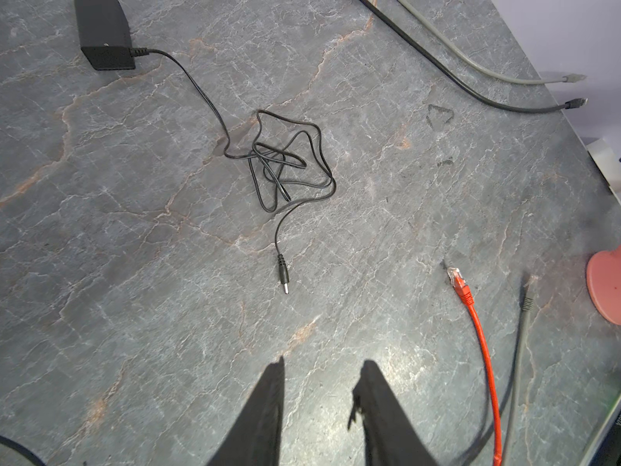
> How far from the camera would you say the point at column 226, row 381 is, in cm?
~22.8 cm
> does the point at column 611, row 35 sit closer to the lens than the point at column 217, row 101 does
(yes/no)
No
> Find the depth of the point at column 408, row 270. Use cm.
~29.0 cm
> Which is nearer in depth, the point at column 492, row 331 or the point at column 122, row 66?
The point at column 122, row 66
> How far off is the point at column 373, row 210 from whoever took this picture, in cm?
~29.4 cm
